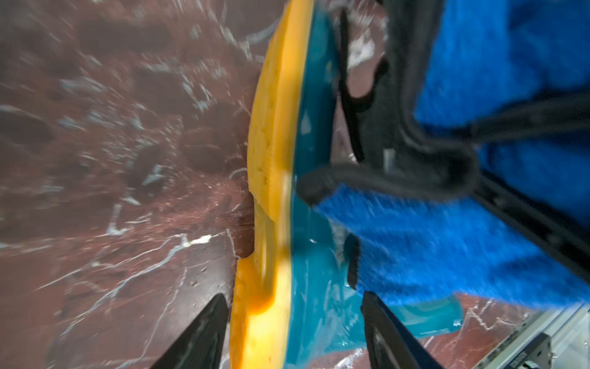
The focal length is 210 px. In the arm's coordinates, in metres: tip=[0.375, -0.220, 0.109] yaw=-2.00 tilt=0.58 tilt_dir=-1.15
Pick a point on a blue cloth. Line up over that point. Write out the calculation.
Blue cloth: pixel (511, 49)
Where the gripper would land: (283, 284)
Error right in the image ~ 0.039 m
Error up in the image ~ 0.085 m
Image right, in the arm's axes = (cos(yaw), sin(yaw)) = (cos(-2.00), sin(-2.00)) = (-0.416, -0.909)
Image up, in the arm's axes = (-sin(yaw), cos(yaw)) = (0.909, -0.416)
Move = error right * image right + error up * image up = 0.039 * (-0.416, -0.909) + 0.085 * (0.909, -0.416) = (0.061, -0.071) m
Target = tip + move = (0.375, -0.220) + (0.061, -0.071) = (0.436, -0.291) m
Distance to move = sqrt(0.061**2 + (-0.071)**2) = 0.094 m
Lined up to begin with (within 0.02 m)? 0.094 >= 0.02, so no
